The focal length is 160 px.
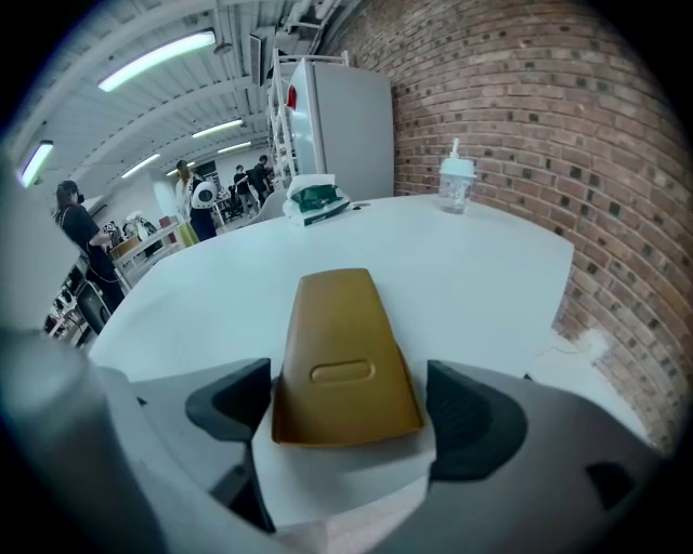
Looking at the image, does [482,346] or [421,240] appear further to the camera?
[421,240]

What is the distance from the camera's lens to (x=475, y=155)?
542mm

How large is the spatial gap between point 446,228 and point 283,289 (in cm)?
34.6

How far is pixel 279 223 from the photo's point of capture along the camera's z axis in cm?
45.1

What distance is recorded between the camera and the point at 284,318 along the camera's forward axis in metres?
0.164

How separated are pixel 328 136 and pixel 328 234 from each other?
0.789m

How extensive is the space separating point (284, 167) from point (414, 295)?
2186 millimetres

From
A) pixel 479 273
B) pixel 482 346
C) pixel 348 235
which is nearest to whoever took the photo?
pixel 482 346

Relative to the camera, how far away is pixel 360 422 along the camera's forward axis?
0.201 feet

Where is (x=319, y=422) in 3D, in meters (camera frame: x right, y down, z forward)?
(-0.012, 0.066, 0.062)

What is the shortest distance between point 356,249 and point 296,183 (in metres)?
0.271

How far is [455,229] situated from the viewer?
0.312 meters

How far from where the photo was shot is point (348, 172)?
2.868ft

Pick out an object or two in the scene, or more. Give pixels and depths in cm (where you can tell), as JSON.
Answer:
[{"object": "calculator", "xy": [343, 351]}, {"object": "clear bottle", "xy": [455, 182]}, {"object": "green-and-white packet", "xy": [314, 200], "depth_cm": 39.4}]

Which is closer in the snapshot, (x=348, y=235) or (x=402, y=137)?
(x=348, y=235)

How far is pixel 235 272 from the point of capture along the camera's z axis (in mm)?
254

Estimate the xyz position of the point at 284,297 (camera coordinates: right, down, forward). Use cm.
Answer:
(-7.5, 1.9, 19.2)

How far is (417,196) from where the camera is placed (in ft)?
2.062
